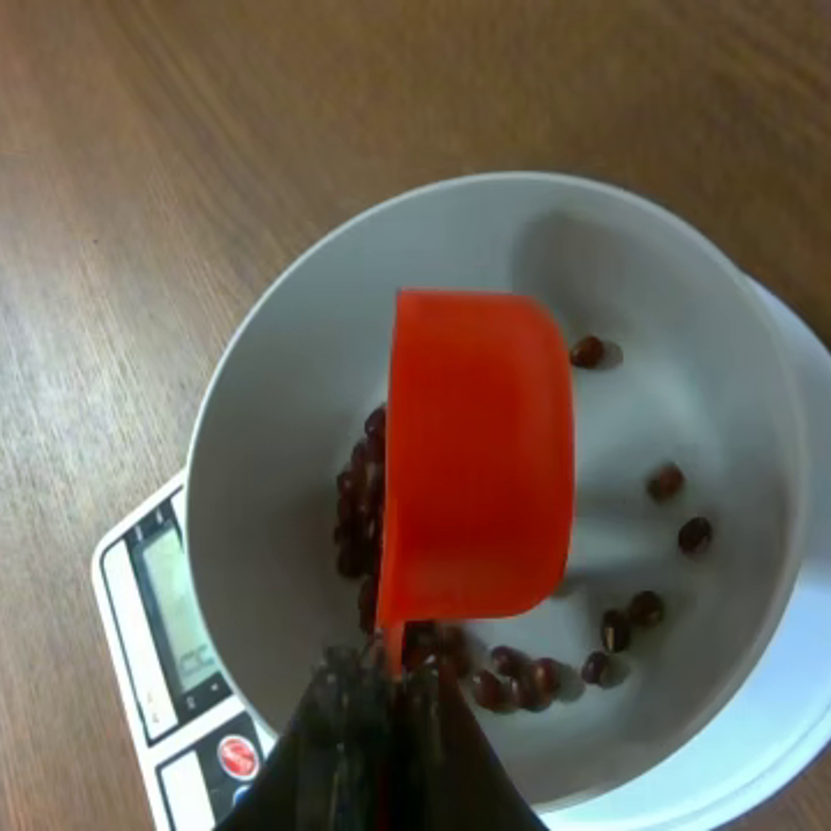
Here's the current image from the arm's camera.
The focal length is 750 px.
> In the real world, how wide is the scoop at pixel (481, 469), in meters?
About 0.027 m.
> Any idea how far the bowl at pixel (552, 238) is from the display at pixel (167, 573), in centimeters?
About 16.1 cm.
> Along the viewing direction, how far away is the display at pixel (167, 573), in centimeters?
About 24.1 cm.
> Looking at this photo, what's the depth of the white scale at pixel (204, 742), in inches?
About 8.6 in.
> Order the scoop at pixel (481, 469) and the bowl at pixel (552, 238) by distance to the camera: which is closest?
The scoop.
